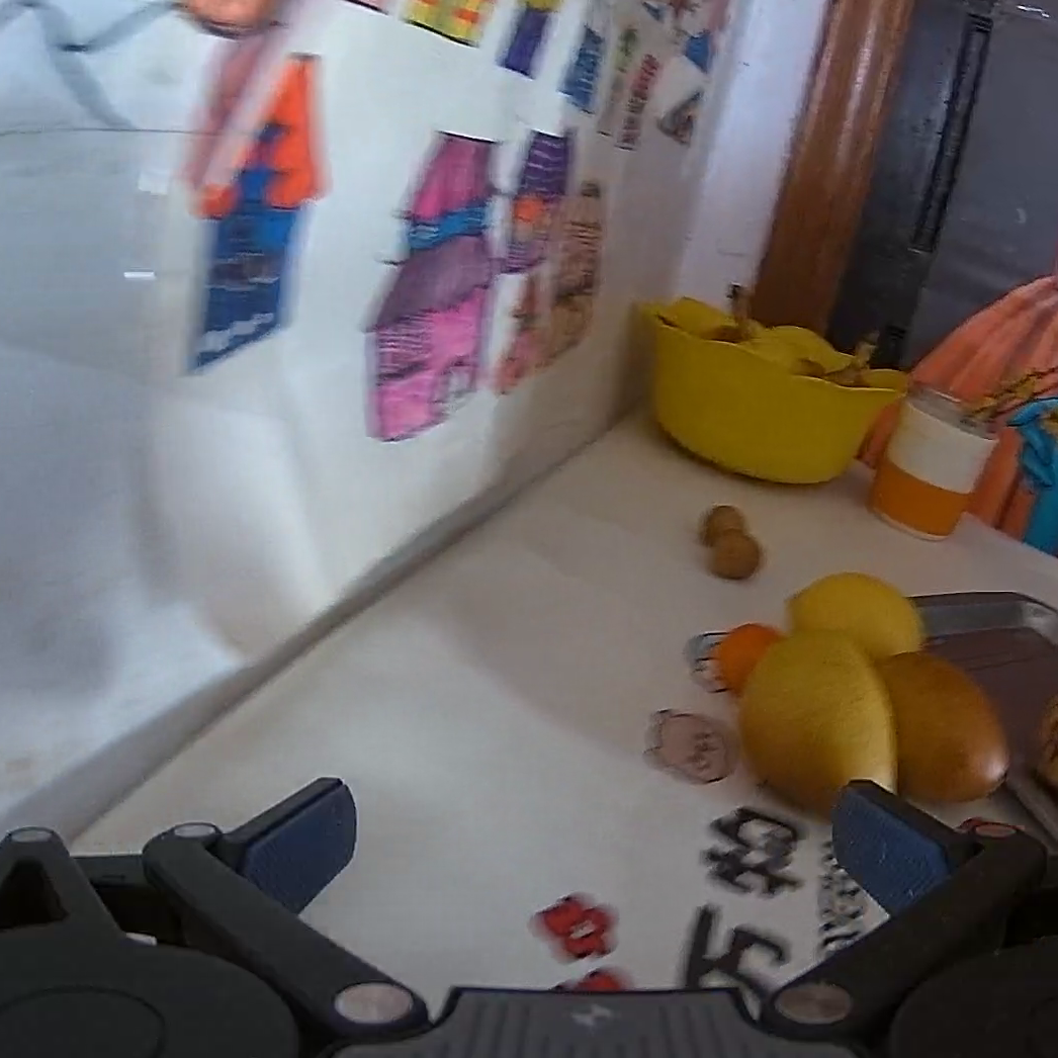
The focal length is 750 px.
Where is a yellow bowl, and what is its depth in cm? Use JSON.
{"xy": [761, 410], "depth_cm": 48.3}
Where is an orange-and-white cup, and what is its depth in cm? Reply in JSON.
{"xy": [933, 480], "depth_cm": 51.2}
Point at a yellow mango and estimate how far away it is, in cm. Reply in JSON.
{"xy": [816, 728], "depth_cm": 23.4}
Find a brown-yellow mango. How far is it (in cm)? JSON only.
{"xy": [943, 733], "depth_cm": 25.0}
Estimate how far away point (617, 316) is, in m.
0.485
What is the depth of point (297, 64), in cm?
13.3
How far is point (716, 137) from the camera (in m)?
0.566
